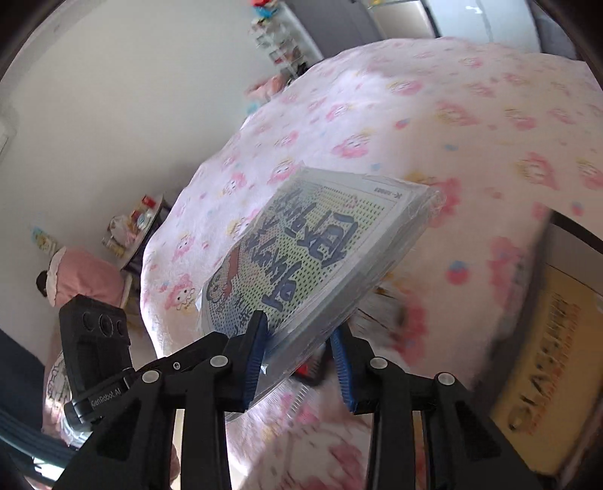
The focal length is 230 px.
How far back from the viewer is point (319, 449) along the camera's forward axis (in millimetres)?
202

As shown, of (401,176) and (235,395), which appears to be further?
(401,176)

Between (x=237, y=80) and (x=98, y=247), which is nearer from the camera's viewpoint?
(x=98, y=247)

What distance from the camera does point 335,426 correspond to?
0.209 m

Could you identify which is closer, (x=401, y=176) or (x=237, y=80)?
(x=401, y=176)

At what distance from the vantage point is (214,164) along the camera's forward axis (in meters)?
0.754

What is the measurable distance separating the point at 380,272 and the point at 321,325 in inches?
1.74

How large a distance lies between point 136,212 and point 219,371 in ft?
5.454

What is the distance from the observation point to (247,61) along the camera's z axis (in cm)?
159.8

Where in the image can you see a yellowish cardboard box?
[546, 369]

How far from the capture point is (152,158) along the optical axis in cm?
150.2

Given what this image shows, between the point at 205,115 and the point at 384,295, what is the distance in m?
2.106

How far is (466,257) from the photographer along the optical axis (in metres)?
0.219

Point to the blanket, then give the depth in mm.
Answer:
(452, 113), 311 mm

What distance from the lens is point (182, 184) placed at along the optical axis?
1754 mm

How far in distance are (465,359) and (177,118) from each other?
2.189 metres

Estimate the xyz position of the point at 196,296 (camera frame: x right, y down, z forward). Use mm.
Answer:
(-199, 76, 418)

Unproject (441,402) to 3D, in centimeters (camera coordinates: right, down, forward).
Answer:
(4.8, 4.9, 5.6)

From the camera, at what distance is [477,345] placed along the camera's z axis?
17.2 cm
